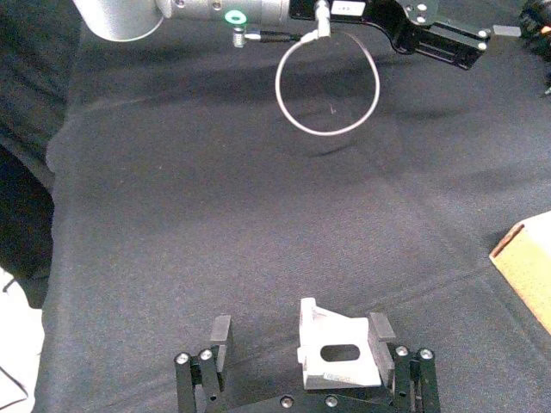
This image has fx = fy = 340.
I'd like to know the distance between the point at 491,33 and the angle iron at 337,348.
Answer:
Approximately 21.6 cm.
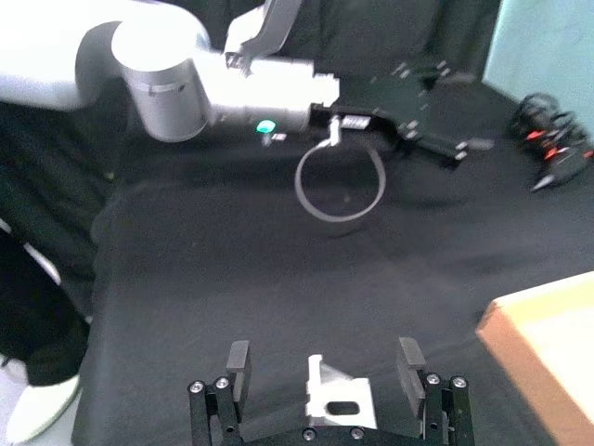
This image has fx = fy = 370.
I'd like to know the distance between the angle iron at 336,400 and the point at 487,305.
Answer:
Approximately 15.1 cm.
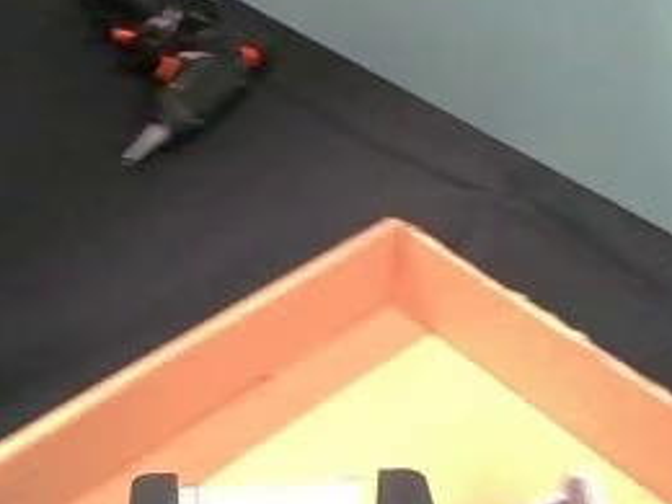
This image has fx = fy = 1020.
I'd like to know the distance between the box floor at 414,399 and the point at 120,208.
Answer:
Approximately 16.0 cm.
